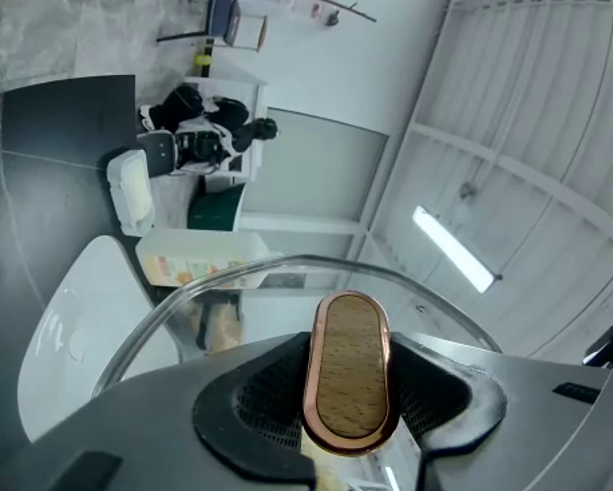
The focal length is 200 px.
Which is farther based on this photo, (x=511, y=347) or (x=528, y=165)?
(x=511, y=347)

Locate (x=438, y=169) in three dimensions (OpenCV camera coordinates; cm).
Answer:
(164.7, -97.5, 212.2)

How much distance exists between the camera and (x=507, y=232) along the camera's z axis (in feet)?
4.142

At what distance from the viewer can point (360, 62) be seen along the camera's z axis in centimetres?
191.0

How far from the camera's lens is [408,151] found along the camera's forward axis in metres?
2.585

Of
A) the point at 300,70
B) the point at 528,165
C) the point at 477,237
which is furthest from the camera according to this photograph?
the point at 300,70

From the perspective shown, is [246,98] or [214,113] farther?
[246,98]

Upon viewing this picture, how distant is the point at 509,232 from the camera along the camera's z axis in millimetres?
1251

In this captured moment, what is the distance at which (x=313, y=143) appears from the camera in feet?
8.797

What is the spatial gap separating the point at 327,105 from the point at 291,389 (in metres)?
2.901

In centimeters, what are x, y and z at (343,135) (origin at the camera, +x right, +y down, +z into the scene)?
(48.7, -157.9, 263.9)

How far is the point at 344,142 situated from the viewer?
2.705 meters

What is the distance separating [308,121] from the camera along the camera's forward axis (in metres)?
2.462

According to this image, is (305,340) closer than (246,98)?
Yes

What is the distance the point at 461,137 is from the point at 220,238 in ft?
7.893

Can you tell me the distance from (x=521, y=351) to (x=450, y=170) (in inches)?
81.43

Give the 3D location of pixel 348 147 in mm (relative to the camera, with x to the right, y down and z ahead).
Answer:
(591, -1456, 2764)

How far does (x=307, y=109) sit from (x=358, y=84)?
0.741 m

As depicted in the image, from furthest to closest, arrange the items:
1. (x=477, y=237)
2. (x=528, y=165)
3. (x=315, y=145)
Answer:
1. (x=315, y=145)
2. (x=477, y=237)
3. (x=528, y=165)

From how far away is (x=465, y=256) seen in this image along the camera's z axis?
4.703 ft

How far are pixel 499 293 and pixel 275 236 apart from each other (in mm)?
3273

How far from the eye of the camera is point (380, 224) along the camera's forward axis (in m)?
3.379

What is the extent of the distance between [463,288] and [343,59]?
3051mm
